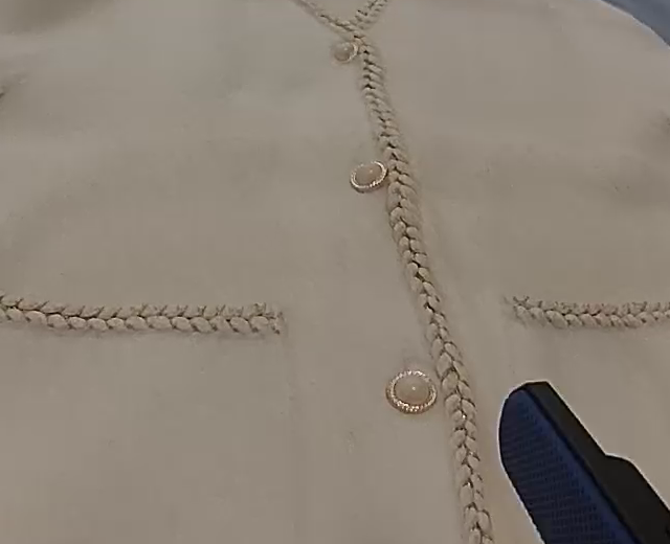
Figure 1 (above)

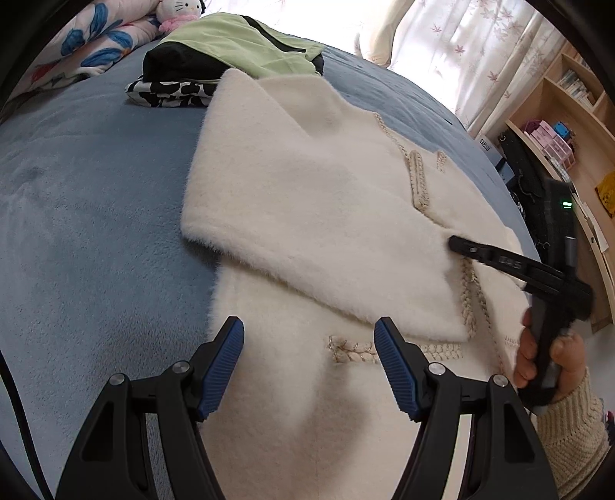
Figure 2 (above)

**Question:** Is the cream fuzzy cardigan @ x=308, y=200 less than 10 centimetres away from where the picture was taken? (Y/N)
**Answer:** N

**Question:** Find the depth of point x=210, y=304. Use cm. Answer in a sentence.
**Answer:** It's about 13.2 centimetres away.

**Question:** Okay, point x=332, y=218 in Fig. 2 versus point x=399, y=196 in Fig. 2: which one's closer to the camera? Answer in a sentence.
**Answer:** Point x=332, y=218 in Fig. 2 is closer to the camera.

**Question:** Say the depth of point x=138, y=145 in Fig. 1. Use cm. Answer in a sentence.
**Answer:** I'd estimate 35.1 centimetres.

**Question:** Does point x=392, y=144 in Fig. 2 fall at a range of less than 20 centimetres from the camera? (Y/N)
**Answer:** N

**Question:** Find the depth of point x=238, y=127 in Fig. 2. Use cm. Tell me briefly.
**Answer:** 16.5 centimetres from the camera.

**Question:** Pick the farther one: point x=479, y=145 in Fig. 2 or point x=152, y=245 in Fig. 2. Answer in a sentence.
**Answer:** The more distant is point x=479, y=145 in Fig. 2.

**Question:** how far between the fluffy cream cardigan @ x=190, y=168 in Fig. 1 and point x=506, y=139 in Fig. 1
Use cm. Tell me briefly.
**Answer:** Close to 19.8 centimetres.

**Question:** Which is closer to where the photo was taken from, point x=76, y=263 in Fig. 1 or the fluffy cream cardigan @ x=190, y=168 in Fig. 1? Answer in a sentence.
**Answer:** Point x=76, y=263 in Fig. 1 is closer.

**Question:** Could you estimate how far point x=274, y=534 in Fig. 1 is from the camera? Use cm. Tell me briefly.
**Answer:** Roughly 23.1 centimetres.

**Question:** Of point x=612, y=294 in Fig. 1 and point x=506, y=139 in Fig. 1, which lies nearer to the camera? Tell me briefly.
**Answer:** Closer: point x=612, y=294 in Fig. 1

